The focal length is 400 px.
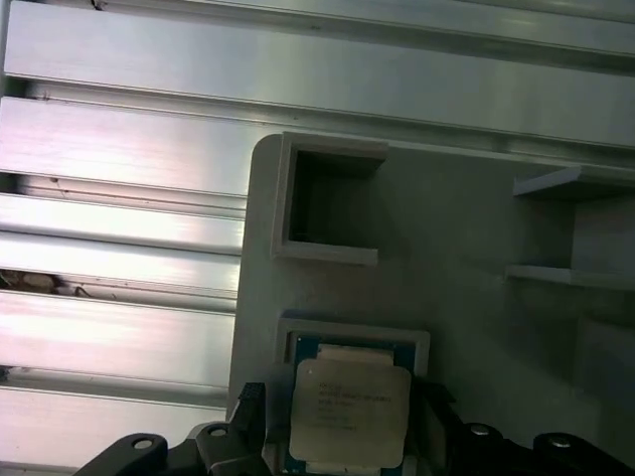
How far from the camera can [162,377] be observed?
0.16 meters

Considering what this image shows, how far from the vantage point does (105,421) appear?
162 mm

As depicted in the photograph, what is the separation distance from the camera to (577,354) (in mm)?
161

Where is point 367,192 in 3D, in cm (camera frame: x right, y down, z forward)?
(2.0, -1.8, 15.9)

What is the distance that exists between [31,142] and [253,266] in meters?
0.10

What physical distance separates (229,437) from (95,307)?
0.10 meters

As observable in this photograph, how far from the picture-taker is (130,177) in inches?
6.43

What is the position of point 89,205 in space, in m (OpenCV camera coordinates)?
(-0.094, -0.013, 0.163)

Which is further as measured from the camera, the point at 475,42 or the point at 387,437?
the point at 475,42

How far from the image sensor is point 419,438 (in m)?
0.14

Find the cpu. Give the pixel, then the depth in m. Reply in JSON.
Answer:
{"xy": [348, 409], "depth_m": 0.144}

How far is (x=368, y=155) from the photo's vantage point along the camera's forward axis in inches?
4.93

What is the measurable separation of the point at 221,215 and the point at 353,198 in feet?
0.18

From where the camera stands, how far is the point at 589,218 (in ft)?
0.50

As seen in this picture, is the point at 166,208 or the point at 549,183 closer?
the point at 549,183

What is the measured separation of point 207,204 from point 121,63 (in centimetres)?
6.8

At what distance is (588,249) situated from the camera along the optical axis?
15.1cm
